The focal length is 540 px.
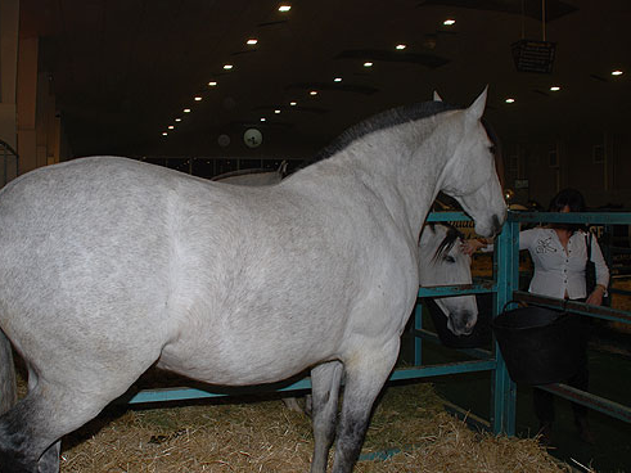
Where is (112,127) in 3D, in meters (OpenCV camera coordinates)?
(-9.82, -5.25, 25.43)

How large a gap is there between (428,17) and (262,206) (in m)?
10.1

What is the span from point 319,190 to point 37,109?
1334 centimetres

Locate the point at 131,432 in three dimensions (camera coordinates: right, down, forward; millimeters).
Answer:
(-1220, 1301, 3508)

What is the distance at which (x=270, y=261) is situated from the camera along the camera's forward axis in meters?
1.95

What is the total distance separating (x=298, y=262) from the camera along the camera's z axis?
6.63ft

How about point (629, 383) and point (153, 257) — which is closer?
point (153, 257)

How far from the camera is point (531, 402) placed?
496 centimetres

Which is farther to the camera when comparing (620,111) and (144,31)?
(620,111)

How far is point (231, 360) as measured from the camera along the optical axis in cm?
196

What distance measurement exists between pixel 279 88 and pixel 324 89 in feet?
5.04

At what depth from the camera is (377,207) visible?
2.54m

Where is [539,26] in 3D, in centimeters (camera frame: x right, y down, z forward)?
(447, -422, 1109)

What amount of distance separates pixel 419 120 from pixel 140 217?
67.8 inches

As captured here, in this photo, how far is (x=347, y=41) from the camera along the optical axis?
12.6 meters

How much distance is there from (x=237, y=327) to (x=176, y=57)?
1281 centimetres

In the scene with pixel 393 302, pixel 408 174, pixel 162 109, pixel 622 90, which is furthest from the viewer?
pixel 162 109

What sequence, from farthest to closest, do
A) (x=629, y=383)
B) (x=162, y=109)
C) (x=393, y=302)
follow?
(x=162, y=109), (x=629, y=383), (x=393, y=302)

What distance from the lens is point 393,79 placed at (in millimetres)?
16380

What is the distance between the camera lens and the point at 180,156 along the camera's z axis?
32.1 m

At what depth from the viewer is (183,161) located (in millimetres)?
32464

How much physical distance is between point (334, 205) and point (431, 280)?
211 cm

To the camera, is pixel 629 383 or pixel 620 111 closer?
pixel 629 383
